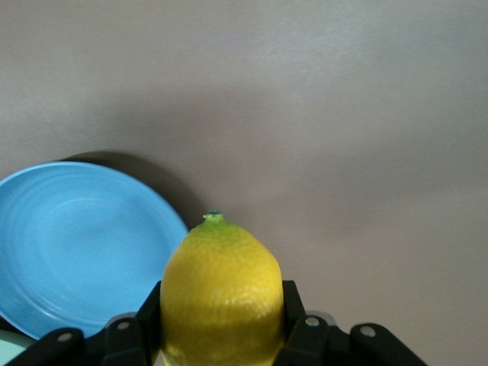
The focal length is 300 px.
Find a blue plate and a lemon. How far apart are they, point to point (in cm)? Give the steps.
Blue plate: pixel (90, 238), depth: about 27.3 cm
Lemon: pixel (223, 287), depth: about 11.9 cm
Gap in the image plane: about 13.6 cm
Depth gap = 27.3 - 11.9 = 15.4 cm
Straight-line distance = sqrt(gap in the image plane^2 + depth gap^2) = sqrt(13.6^2 + 15.4^2) = 20.5 cm
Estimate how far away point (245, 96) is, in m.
0.24
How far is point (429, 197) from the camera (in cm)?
27.5
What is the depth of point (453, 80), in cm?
24.2
